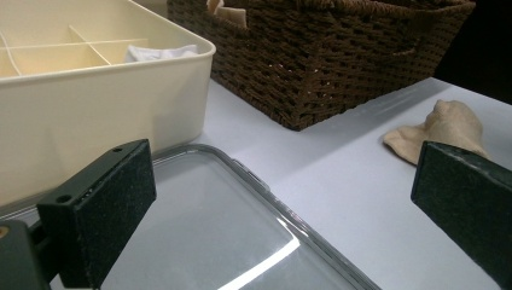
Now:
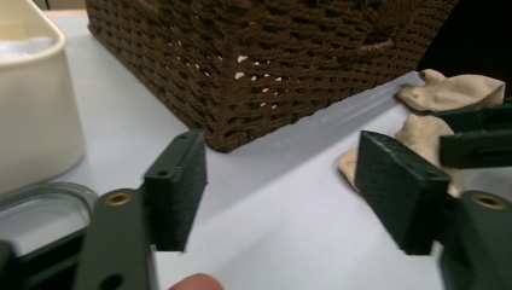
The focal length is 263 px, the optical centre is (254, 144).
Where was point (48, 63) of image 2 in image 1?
[210, 58]
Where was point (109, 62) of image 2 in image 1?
hidden
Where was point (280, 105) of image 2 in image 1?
[335, 97]
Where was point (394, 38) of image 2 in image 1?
[416, 47]
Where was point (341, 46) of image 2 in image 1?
[379, 52]
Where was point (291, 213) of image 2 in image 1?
[355, 168]
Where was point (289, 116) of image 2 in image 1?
[340, 106]
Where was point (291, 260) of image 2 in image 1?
[363, 195]
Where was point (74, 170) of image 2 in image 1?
[198, 138]
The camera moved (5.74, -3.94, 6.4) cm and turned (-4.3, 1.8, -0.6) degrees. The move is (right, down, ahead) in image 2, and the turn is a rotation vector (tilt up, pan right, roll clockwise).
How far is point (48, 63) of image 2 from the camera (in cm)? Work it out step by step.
Same point in image 1: (210, 58)
Lens distortion: small
Without the rotation = (210, 58) rotated by (4.3, -1.8, 0.6) degrees = (201, 34)
Parallax in x = 201 - 48 = 153 px
Pixels from centre = 201 - 254 = -53 px
Depth = (focal length · move right - pixels from centre · move ahead) / parallax = (263 · 5.74 - (-53) · 6.4) / 153 = (1509.62 - (-339.2)) / 153 = 1848.82 / 153 = 12.1 cm
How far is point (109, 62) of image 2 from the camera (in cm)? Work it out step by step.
Same point in image 1: hidden, so can't triangulate
Depth ≈ 27.6 cm
